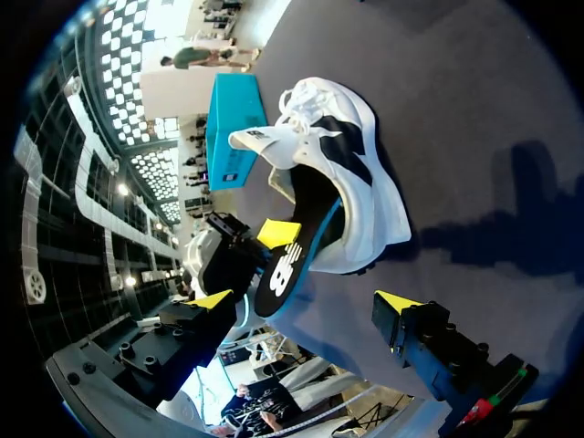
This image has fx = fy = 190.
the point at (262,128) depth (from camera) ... 0.179 m
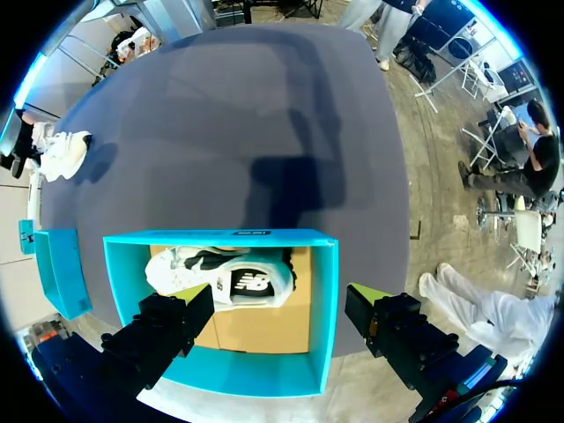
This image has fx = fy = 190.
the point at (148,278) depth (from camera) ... 0.280 m
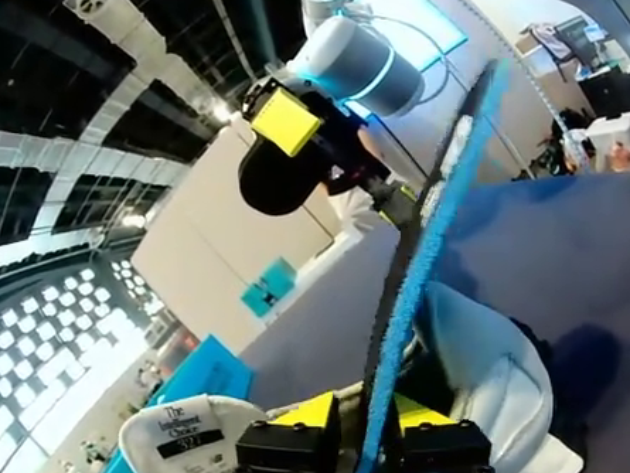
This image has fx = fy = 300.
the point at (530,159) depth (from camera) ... 1.983 m
